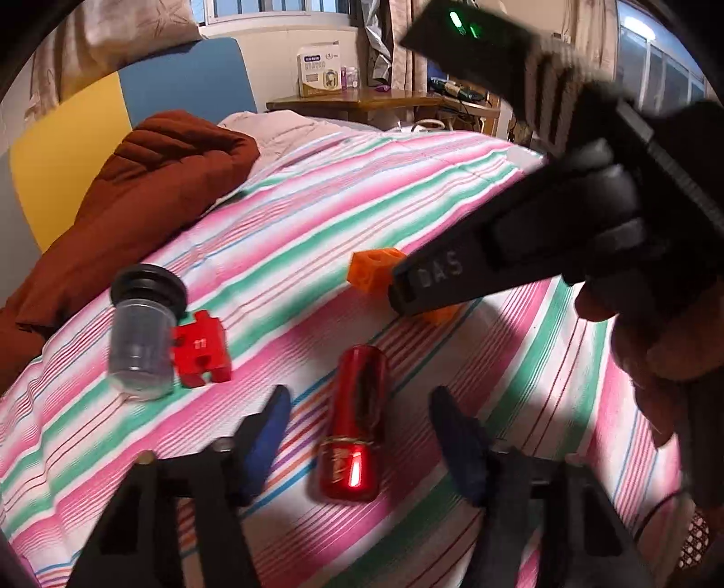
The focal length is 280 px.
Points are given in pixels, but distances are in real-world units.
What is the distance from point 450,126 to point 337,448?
5.619 ft

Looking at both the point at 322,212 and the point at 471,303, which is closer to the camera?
the point at 471,303

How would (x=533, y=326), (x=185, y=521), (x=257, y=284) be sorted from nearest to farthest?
(x=185, y=521) → (x=533, y=326) → (x=257, y=284)

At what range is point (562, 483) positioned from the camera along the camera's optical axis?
5.1 cm

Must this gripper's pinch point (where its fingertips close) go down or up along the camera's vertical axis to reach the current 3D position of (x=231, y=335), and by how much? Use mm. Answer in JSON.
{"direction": "up", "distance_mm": 22}

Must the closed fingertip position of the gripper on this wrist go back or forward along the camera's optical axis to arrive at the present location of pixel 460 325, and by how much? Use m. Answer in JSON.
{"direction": "forward", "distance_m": 0.038}

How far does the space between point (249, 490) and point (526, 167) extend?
52.0 centimetres

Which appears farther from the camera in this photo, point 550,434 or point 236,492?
point 550,434

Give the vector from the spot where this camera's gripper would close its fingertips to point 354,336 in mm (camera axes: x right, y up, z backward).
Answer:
(-2, 23, -34)

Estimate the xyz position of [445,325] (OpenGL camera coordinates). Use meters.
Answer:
(0.054, -0.006, -0.169)

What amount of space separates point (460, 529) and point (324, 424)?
8.6 cm

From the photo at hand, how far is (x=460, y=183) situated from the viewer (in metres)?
0.300

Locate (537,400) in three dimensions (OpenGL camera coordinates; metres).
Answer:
(0.102, -0.049, -0.131)

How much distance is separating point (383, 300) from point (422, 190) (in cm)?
17.2

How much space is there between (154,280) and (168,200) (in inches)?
5.16

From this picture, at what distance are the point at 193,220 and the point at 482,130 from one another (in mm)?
1941

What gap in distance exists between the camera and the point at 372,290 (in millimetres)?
178

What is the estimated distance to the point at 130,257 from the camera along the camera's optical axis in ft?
0.671

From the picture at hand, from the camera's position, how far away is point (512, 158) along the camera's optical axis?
0.374 meters

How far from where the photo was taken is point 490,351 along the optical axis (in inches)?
6.10

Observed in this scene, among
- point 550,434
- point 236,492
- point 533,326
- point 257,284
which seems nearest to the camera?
point 236,492

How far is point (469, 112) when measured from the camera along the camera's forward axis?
1210 millimetres

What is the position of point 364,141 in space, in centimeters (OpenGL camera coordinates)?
(0.7, 28.2, -38.6)

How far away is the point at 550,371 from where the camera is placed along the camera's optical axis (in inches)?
5.61

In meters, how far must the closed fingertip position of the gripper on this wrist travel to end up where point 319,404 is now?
0.024

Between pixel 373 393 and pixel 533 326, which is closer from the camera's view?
pixel 373 393

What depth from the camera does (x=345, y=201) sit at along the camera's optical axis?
26.5 centimetres
